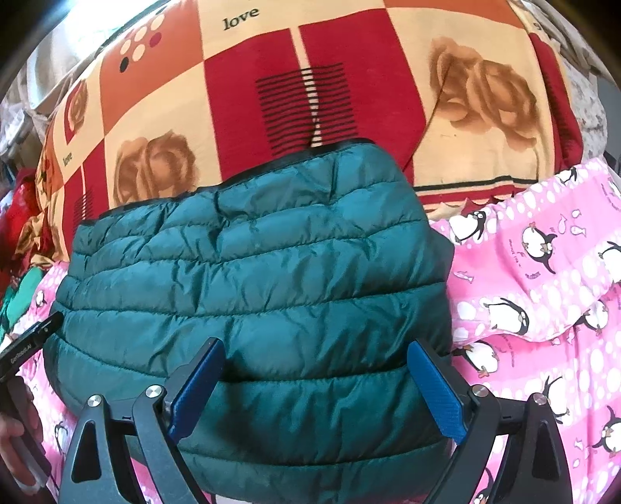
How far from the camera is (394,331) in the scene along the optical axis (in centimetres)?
11.8

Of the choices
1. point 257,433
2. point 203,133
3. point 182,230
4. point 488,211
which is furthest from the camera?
point 203,133

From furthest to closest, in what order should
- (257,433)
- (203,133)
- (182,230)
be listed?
1. (203,133)
2. (182,230)
3. (257,433)

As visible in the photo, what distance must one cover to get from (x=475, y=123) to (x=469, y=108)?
2.4cm

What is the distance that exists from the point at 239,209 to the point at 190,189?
148mm

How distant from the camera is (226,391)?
4.42 inches

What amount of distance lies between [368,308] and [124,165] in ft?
1.40

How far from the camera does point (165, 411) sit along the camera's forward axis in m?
0.06

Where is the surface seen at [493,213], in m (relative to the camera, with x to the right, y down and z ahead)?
(0.202, -0.069, 0.206)

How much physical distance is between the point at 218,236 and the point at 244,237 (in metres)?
0.03

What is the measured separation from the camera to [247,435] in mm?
97

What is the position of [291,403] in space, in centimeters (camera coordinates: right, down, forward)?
(-1.1, 6.3, 10.5)

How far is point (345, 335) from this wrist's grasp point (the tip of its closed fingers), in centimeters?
1.9

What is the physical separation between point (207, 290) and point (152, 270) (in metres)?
0.06

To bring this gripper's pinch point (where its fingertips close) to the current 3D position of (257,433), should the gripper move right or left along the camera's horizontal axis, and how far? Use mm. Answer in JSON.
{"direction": "left", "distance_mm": 28}

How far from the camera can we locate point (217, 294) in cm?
14.5

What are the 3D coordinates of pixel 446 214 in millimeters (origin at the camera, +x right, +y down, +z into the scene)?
(155, -70, 241)

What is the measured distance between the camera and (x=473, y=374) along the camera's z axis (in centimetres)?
15.2

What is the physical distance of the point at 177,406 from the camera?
0.06 metres

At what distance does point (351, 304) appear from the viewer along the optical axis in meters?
0.13

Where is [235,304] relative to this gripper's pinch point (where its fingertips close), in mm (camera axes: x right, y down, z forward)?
(-49, -18, 12)

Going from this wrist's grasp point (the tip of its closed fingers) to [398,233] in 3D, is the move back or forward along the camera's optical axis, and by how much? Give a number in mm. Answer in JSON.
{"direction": "forward", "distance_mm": 21}

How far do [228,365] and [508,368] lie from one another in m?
0.22

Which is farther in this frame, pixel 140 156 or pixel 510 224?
pixel 140 156

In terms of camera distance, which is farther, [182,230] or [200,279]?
[182,230]

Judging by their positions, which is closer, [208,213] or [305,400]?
[305,400]

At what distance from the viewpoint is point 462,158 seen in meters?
0.22
